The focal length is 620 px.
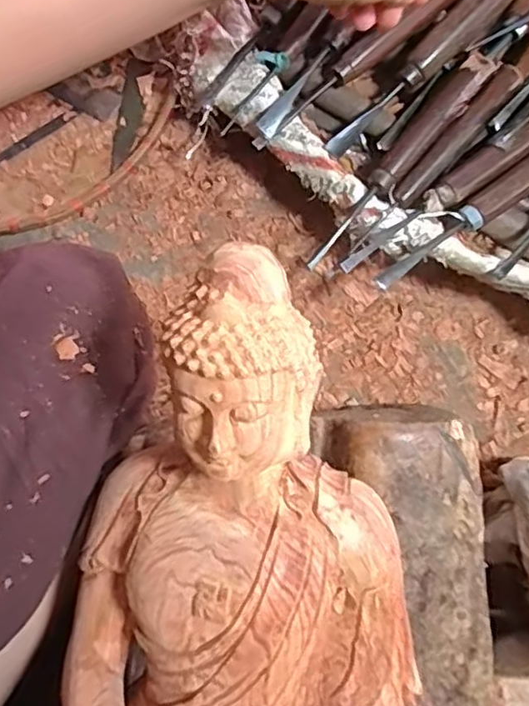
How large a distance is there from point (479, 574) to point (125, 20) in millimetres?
327

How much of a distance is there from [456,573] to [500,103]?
272mm

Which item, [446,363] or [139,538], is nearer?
[139,538]

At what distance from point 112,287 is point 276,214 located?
0.158 meters

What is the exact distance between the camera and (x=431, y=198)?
38.0cm

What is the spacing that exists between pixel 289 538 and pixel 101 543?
0.293 ft

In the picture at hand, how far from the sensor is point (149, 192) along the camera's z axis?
1.460 feet

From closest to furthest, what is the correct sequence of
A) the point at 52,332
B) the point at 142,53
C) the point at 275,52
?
the point at 52,332 < the point at 275,52 < the point at 142,53

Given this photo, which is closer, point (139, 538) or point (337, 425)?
point (139, 538)

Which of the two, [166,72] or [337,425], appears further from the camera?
[166,72]

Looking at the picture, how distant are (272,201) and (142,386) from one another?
177 mm

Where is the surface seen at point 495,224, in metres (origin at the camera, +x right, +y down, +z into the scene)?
(0.149, -0.085, 0.408)

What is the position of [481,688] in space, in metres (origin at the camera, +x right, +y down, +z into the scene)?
(0.108, 0.164, 0.362)

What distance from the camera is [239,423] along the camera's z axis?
0.249m

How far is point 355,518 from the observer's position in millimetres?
285

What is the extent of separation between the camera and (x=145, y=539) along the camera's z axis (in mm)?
284

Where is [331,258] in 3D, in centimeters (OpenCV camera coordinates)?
(4.8, -7.0, 45.3)

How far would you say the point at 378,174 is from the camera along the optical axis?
1.246ft

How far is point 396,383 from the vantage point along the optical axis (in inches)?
17.98

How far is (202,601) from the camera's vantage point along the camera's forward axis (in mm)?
270

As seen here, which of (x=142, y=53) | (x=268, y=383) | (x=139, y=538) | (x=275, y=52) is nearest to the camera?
(x=268, y=383)

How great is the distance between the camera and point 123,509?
29.6 cm

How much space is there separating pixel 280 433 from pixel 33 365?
14.0 cm
